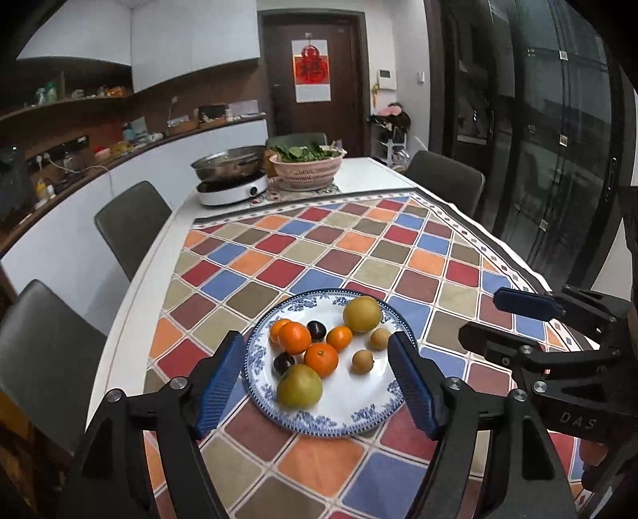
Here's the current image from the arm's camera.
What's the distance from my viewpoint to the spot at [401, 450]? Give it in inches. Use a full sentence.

The spot at [401, 450] lies at roughly 7.6 in from the camera.

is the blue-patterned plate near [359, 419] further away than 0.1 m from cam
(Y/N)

Y

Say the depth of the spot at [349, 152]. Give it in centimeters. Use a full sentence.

The distance between the lens and the spot at [349, 152] is 227.4 cm.

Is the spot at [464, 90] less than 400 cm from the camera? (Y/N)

Y

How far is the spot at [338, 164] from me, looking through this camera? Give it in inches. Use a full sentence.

Along the camera's viewing axis, the spot at [338, 164] is 28.7 in out.

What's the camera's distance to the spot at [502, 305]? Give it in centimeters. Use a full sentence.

The spot at [502, 305] is at a depth of 14.7 cm.

